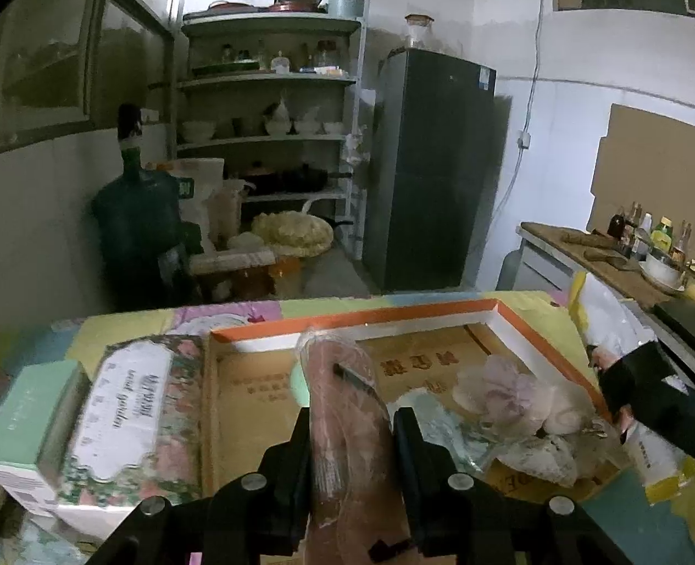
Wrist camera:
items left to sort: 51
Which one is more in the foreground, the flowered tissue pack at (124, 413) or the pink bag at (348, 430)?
The pink bag
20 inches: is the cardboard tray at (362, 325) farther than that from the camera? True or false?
False
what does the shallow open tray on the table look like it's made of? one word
Cardboard
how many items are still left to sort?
There are 51 items left to sort.
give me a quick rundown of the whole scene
It's a kitchen-like room with a dark fridge, a shelf rack with bowls and pans, and a side counter with bottles. In front is a table with a colorful cloth, holding a shallow open box with plastic bags in it, a flowered pack and a green box. Black gripper fingers hold a long pinkish wrapped item in the foreground.
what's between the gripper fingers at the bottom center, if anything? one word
Package
